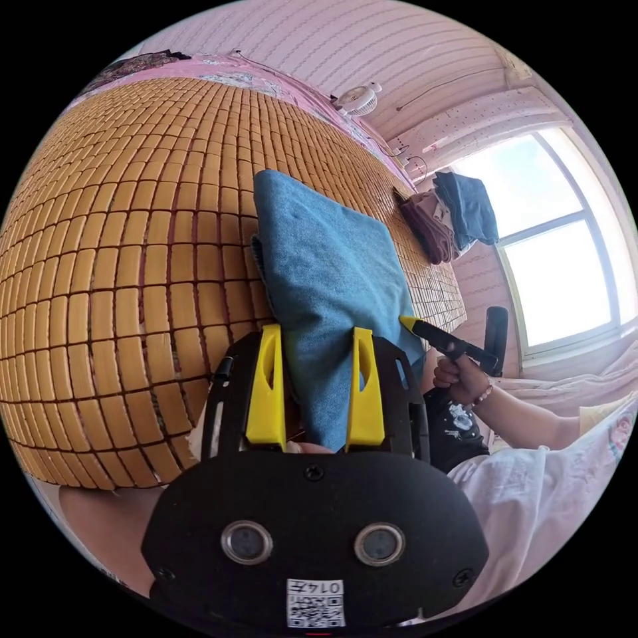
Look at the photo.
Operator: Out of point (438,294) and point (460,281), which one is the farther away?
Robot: Point (460,281)
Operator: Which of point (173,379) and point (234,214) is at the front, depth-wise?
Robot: Point (173,379)
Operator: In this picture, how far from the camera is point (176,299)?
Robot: 13.4cm
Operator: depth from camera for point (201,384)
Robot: 13.4cm
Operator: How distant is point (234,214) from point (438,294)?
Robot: 71.7cm
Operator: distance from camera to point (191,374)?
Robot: 13.0cm
